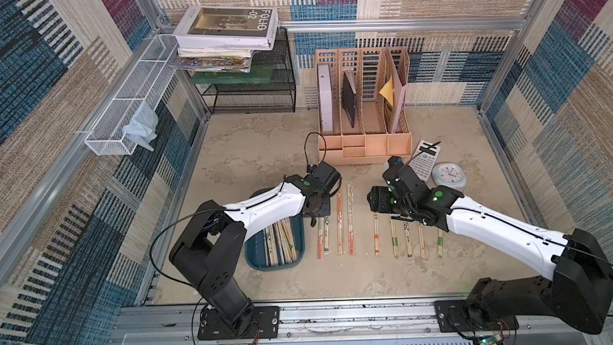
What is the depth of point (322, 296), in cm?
79.5
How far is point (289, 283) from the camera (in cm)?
81.8
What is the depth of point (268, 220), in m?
0.550
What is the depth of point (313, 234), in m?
0.905
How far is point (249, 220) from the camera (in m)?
0.494
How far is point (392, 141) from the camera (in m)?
1.042
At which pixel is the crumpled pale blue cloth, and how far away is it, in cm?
(142, 128), 67.6 cm
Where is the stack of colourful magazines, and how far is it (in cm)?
(193, 60), 84.0 cm
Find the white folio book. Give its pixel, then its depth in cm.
(246, 28), 84.7 cm
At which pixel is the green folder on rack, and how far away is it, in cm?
(259, 74), 104.9 cm
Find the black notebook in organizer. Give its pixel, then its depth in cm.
(348, 83), 107.0 cm
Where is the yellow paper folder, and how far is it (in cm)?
(386, 91), 91.9 cm
